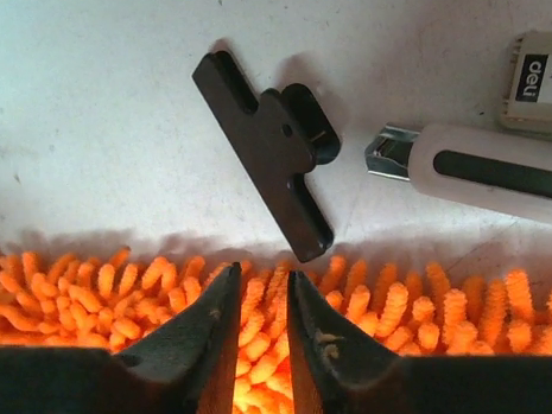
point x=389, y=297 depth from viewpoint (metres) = 0.172
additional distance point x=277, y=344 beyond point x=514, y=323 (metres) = 0.037
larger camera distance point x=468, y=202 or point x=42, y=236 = point x=42, y=236
